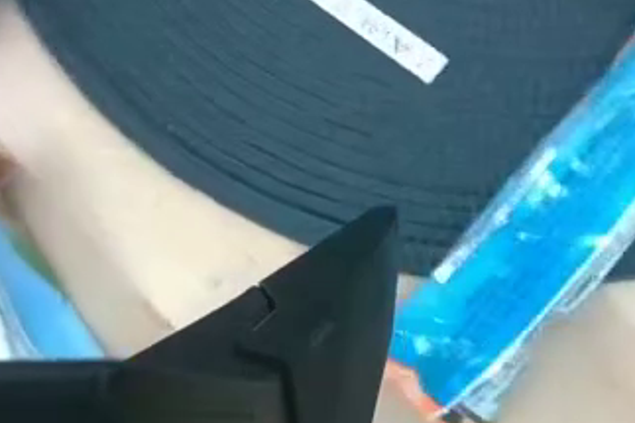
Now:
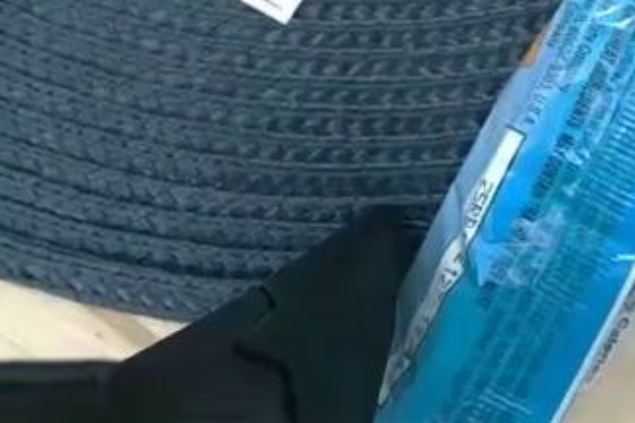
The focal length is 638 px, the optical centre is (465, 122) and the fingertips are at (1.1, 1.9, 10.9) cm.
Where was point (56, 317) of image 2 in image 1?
[272, 242]
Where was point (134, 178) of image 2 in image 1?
[325, 164]
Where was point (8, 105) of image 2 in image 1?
[261, 113]
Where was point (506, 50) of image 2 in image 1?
[559, 114]
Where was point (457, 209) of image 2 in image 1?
[511, 188]
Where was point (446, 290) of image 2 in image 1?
[493, 232]
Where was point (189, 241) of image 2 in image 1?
[350, 205]
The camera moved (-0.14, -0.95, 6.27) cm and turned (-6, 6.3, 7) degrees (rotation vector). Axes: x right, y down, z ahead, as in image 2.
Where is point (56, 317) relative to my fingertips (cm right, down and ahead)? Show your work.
Match in image 1: (272, 242)
Lens distortion: small
Corrected for the turn = (272, 242) rotated by (6, -6.3, -7) degrees = (209, 205)
Disparity in x = 209 - 56 = 153 px
Pixels from centre = 209 - 465 = -256 px
Depth = (focal length * move right - pixels from centre * move ahead) / disparity = (638 * (-0.14) - (-256) * 6.27) / 153 = (-89.32 - (-1605.12)) / 153 = 1515.8 / 153 = 9.9 cm
Right of the camera = (x - centre x) * depth / focal length = (56 - 465) * 9.9 / 638 = -6.3 cm
Down from the camera = (y - centre y) * depth / focal length = (317 - 122) * 9.9 / 638 = 3.0 cm
Offset = (right, down, depth) - fingertips = (-6.3, 3.0, 9.9) - (1.1, 1.9, 10.9) = (-7.4, 1.1, -1.0) cm
Would closing now pinch that exact spot? no
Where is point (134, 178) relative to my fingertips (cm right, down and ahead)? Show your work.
Match in image 1: (325, 164)
Lens distortion: small
Corrected for the turn = (325, 164) rotated by (6, -6.3, -7) degrees = (252, 119)
Disparity in x = 252 - 134 = 118 px
Pixels from centre = 252 - 465 = -213 px
Depth = (focal length * move right - pixels from centre * move ahead) / disparity = (638 * (-0.14) - (-213) * 6.27) / 118 = (-89.32 - (-1335.51)) / 118 = 1246.19 / 118 = 10.6 cm
Right of the camera = (x - centre x) * depth / focal length = (134 - 465) * 10.6 / 638 = -5.5 cm
Down from the camera = (y - centre y) * depth / focal length = (178 - 122) * 10.6 / 638 = 0.9 cm
Offset = (right, down, depth) - fingertips = (-5.5, 0.9, 10.6) - (1.1, 1.9, 10.9) = (-6.6, -1.0, -0.3) cm
Would closing now pinch that exact spot? no
